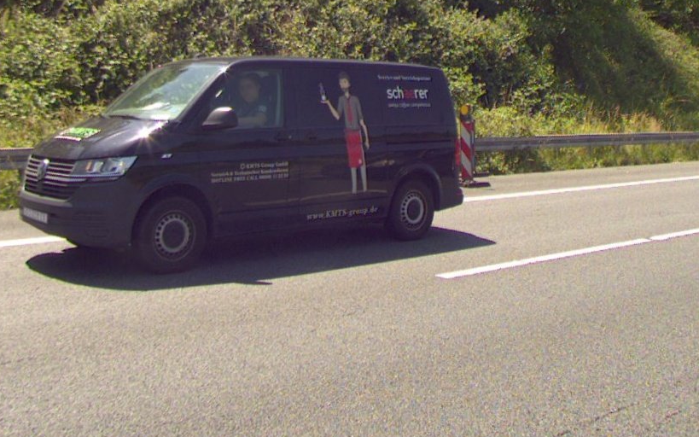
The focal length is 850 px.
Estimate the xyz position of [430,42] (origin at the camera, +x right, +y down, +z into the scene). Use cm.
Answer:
(236, -493, 2431)

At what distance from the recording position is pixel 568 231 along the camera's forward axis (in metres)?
10.0

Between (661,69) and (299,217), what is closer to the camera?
(299,217)

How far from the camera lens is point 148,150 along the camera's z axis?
7.21 m

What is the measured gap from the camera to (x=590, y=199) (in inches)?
533

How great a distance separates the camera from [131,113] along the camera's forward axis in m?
8.02

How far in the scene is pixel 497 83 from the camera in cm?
2427

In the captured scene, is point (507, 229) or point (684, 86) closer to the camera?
point (507, 229)

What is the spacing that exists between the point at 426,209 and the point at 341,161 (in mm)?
1482

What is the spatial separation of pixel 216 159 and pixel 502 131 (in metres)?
13.4

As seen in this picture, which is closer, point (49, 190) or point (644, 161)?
point (49, 190)

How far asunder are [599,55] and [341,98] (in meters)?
25.5

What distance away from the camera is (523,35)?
25296 mm

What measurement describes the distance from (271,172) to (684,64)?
30.1 metres

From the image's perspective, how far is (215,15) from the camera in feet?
67.3

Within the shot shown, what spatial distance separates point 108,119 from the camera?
797cm

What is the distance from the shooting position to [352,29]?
2174 centimetres

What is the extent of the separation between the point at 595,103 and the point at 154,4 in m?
15.9

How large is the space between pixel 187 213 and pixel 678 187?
11.0 metres

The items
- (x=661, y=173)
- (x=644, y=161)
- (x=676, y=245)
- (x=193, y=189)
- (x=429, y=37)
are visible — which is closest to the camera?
(x=193, y=189)

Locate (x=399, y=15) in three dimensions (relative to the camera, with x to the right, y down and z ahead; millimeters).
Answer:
(1485, -5843, 24972)

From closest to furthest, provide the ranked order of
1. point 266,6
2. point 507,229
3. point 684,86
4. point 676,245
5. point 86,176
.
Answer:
point 86,176, point 676,245, point 507,229, point 266,6, point 684,86

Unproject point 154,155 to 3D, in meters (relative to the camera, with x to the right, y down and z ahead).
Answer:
(-1.67, -0.52, 7.21)
